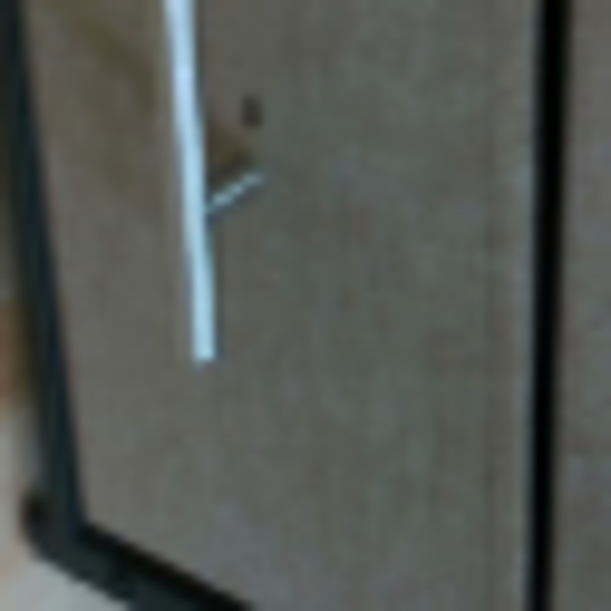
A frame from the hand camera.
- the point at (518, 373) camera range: 341 mm
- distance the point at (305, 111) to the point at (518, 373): 88 mm
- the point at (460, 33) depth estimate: 327 mm
